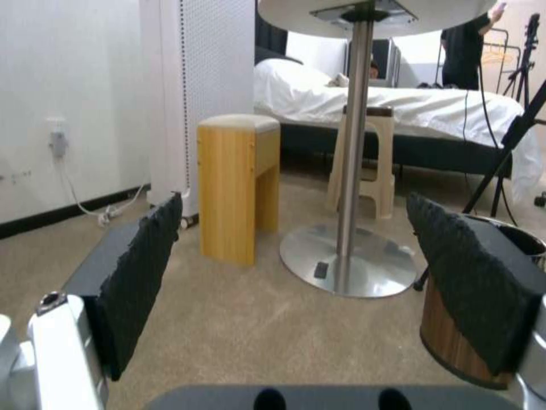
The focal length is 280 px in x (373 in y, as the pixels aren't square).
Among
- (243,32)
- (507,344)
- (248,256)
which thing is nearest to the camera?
(507,344)

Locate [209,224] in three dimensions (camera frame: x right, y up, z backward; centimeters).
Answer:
(-26.6, -6.6, -111.3)

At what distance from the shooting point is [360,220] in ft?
5.151

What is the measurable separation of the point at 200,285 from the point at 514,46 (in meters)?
5.327

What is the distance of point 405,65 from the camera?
4916 mm

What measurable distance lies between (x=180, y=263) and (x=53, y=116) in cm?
87.5

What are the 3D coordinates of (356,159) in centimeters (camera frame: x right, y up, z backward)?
(31.9, 12.8, -108.9)

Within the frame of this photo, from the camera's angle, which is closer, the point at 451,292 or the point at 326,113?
the point at 451,292

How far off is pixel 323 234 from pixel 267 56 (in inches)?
71.57

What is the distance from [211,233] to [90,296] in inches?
42.30

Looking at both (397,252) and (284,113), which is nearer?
(397,252)

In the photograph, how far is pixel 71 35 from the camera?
1.337 m

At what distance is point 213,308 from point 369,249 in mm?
731

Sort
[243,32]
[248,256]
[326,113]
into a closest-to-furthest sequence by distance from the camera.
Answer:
1. [248,256]
2. [243,32]
3. [326,113]

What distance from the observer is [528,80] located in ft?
11.886

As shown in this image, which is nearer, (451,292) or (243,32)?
(451,292)

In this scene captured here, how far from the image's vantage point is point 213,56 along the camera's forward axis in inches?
53.30

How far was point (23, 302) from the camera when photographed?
2.773 ft

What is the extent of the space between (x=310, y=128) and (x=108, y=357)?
90.29 inches

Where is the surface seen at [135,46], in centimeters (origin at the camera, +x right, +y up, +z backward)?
(-83.4, 69.3, -162.5)

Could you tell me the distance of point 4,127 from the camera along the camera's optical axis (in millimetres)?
1167

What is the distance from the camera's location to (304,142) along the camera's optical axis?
2339mm

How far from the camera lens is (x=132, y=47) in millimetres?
1612
